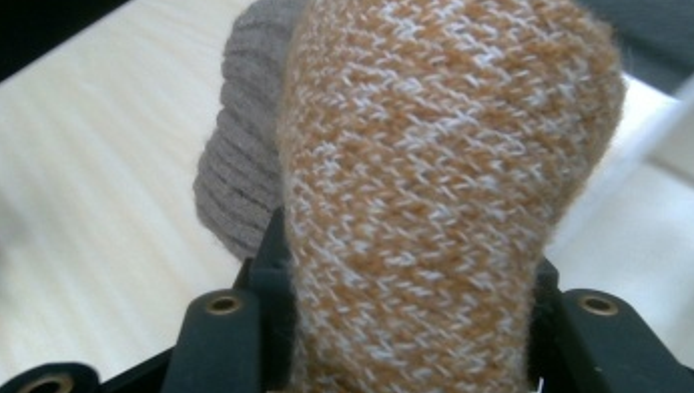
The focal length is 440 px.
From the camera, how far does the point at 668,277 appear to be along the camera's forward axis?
31.6cm

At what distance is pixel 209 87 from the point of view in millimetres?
451

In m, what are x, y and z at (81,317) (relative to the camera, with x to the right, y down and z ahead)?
(-0.218, 0.100, 0.352)

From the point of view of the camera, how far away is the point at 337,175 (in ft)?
0.219

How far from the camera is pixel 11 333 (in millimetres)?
353

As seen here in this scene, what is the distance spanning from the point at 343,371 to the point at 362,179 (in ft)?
0.099

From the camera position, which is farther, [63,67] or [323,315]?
[63,67]

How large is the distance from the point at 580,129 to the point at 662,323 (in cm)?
31.7

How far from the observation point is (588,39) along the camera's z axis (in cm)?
6.2

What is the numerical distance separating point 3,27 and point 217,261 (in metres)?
0.457

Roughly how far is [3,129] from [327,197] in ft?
1.759

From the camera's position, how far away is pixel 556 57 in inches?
2.42

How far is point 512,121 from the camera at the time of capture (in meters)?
0.062

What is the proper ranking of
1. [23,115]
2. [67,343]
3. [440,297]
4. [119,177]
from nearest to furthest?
[440,297] → [67,343] → [119,177] → [23,115]

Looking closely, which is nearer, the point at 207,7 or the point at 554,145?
the point at 554,145

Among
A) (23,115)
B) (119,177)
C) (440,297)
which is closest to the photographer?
(440,297)

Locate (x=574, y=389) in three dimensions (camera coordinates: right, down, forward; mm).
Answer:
(34, 29, 65)

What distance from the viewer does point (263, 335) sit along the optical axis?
7.0 centimetres

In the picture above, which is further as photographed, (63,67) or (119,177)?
(63,67)

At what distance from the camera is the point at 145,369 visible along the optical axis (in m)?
0.064

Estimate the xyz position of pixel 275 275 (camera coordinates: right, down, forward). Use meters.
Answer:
(-0.013, 0.014, 0.077)

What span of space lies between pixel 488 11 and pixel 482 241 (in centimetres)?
3.3
